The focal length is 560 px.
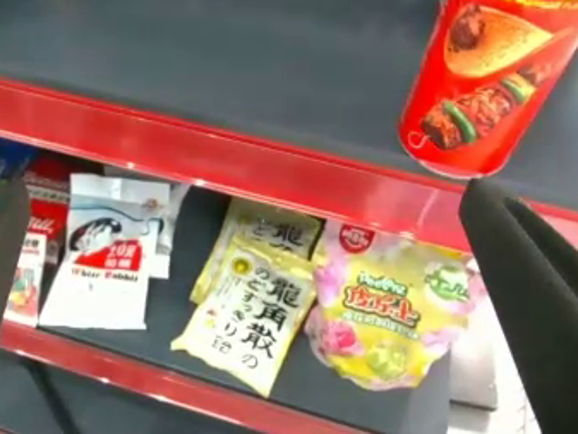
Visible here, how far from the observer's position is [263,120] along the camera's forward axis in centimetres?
35.4

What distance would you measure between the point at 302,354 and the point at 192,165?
1.375ft

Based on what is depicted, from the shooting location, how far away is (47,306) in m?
0.69

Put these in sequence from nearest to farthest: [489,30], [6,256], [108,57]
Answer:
[6,256], [489,30], [108,57]

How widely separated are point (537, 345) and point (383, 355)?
579 mm

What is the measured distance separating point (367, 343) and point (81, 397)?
2.059ft

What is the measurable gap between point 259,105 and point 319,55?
2.93 inches

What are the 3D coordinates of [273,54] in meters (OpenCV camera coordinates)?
(-0.013, -0.116, 0.406)

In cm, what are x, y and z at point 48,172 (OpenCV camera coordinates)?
(-37.3, -6.9, 83.0)

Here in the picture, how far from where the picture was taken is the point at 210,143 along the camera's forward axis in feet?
1.15

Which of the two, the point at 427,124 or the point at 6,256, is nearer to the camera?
the point at 6,256

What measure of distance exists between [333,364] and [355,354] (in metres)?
0.04

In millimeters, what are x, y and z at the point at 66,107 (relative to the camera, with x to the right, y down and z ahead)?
(-147, -72, 353)

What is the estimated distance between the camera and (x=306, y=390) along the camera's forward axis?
691 mm

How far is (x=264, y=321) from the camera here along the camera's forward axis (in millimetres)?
712

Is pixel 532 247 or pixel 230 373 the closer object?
pixel 532 247

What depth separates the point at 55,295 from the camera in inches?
27.30

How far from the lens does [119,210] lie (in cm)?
74.9

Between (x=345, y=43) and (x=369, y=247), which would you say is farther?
(x=369, y=247)

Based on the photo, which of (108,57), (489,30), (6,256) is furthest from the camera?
(108,57)

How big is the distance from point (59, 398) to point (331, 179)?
2.879ft

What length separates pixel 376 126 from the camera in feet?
1.20

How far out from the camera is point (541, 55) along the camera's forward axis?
281 millimetres
